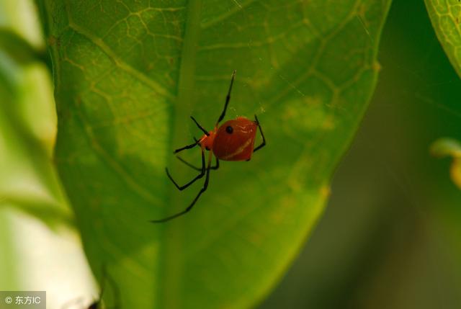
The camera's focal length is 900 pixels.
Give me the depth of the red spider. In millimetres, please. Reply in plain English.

About 75mm.

